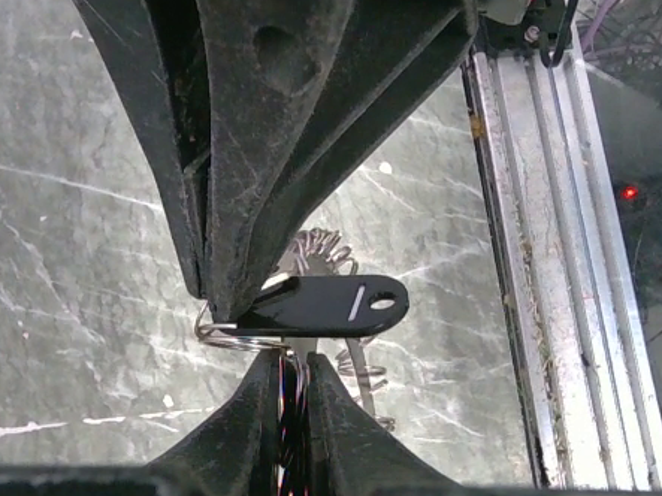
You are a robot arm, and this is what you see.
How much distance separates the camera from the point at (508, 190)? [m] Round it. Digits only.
0.47

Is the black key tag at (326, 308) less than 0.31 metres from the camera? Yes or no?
yes

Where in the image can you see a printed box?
not found

